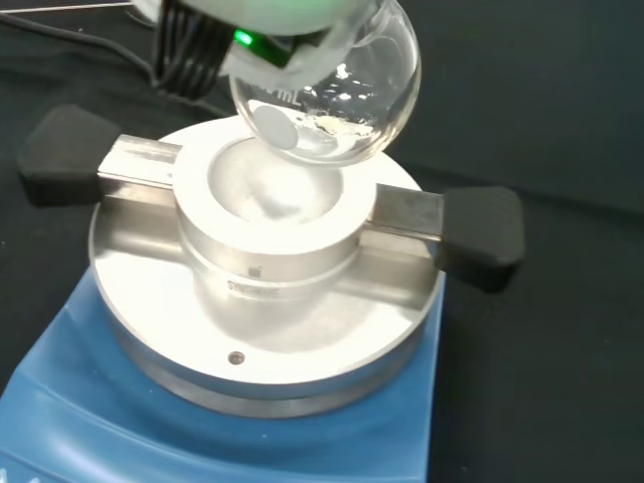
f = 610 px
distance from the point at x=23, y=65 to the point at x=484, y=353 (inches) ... 14.7
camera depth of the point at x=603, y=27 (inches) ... 22.7
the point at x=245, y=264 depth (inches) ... 8.7
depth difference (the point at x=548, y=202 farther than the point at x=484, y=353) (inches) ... 3.2
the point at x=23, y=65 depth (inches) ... 17.5
